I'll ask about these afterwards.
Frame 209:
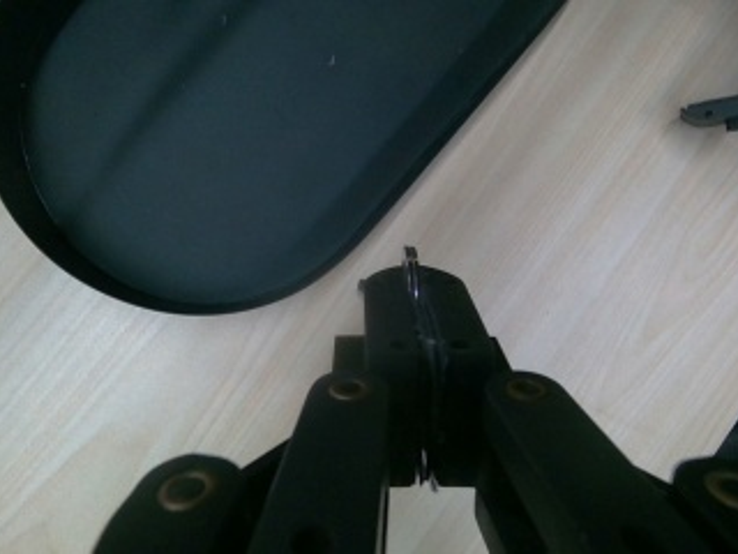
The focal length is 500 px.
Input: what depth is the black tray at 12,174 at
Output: 18.8 cm.
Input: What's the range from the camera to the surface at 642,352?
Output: 25.4 cm.
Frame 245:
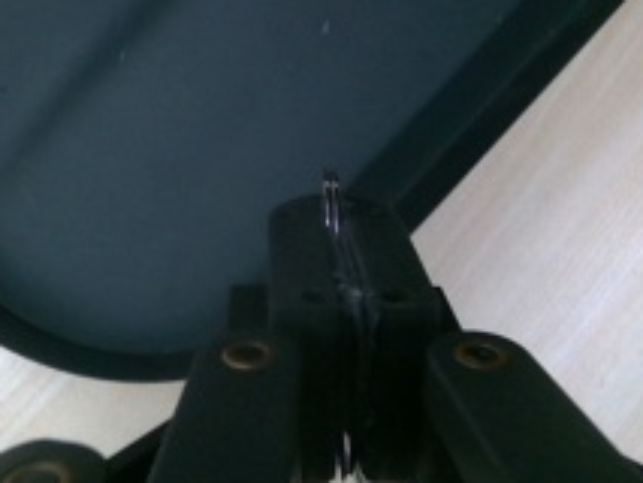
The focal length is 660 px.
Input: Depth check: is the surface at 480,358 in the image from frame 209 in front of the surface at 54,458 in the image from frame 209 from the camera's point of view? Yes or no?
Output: Yes.
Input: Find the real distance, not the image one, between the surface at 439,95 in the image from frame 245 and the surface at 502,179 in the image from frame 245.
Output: 3.6 cm.
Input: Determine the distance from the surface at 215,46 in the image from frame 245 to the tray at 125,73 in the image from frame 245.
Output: 3.0 cm.
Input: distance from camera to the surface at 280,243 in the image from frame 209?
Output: 22.1 cm.
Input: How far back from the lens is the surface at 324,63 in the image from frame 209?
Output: 22.1 cm.
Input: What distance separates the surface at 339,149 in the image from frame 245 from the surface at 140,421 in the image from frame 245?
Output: 10.8 cm.
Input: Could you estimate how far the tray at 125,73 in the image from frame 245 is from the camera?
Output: 19.9 cm.
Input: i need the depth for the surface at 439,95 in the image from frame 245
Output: 22.0 cm.
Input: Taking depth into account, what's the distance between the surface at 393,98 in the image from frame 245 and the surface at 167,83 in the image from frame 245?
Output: 7.4 cm.
